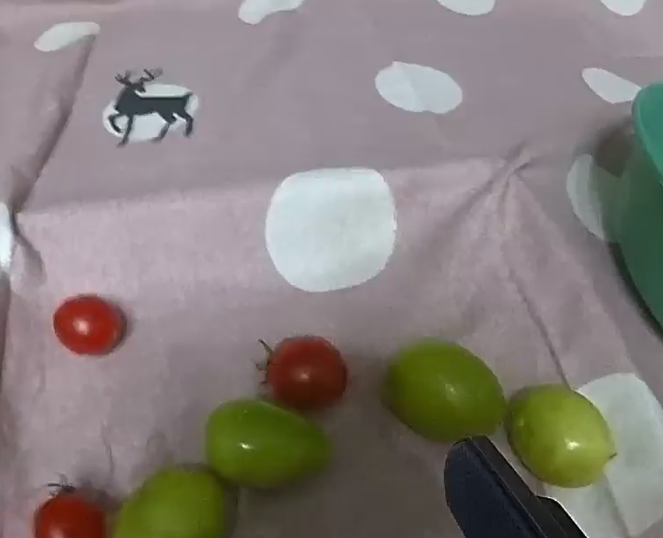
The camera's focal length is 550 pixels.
What's the front-to-back distance from the spot at 538,508 to the spot at 642,115, relative to the camera, in inches? Just the number. Answer: 7
If you measured from the camera, would the spot at 281,62 or the spot at 645,50 be closer? Answer: spot at 281,62
Find the distance between the spot at 643,430 and the camera. Report lengths in inches. Just the number. Answer: 7
depth of the spot at 196,256
Report lengths in inches. Just the number. Answer: 10
depth from camera for the spot at 565,87
Report lengths in inches. Just the number. Answer: 16
So how far is the spot at 642,115 from the spot at 281,62, in inches? Just the number. Answer: 10
